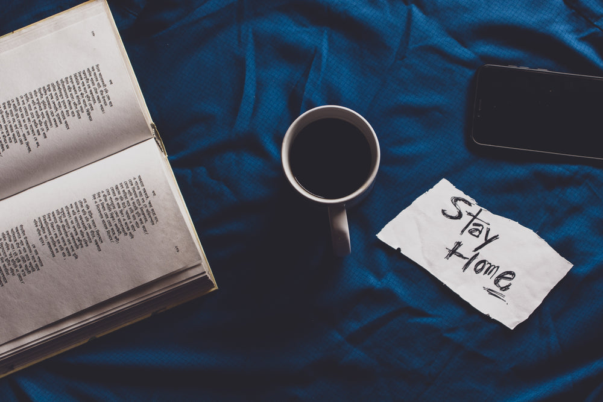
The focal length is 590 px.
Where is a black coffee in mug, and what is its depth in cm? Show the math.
Location: (330, 158)
Opposite edges: (293, 140), (368, 176)
Size in pixels = √((368 - 293)² + (176 - 140)²) = 83 px
Physical size ≈ 6.9 cm
Distance from the camera = focal length × physical size / size in pixels = 590 × 6.9 / 83 = 49.0 cm
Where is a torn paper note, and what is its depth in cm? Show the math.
Location: (476, 253)
Opposite edges: (402, 211), (549, 291)
Size in pixels = √((549 - 402)² + (291 - 211)²) = 167 px
Physical size ≈ 15.1 cm
Distance from the camera = focal length × physical size / size in pixels = 590 × 15.1 / 167 = 53.3 cm
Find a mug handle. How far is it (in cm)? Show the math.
Location: (339, 229)
Opposite edges: (336, 205), (343, 256)
Size in pixels = √((343 - 336)² + (256 - 205)²) = 51 px
Physical size ≈ 4.1 cm
Distance from the camera = focal length × physical size / size in pixels = 590 × 4.1 / 51 = 47.4 cm
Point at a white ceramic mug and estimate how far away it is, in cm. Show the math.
Location: (352, 196)
Opposite edges: (325, 106), (345, 254)
Size in pixels = √((345 - 325)² + (254 - 106)²) = 149 px
Physical size ≈ 12.0 cm
Distance from the camera = focal length × physical size / size in pixels = 590 × 12.0 / 149 = 47.5 cm
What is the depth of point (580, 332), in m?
0.531
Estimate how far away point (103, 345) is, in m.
0.546
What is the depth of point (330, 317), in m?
0.541
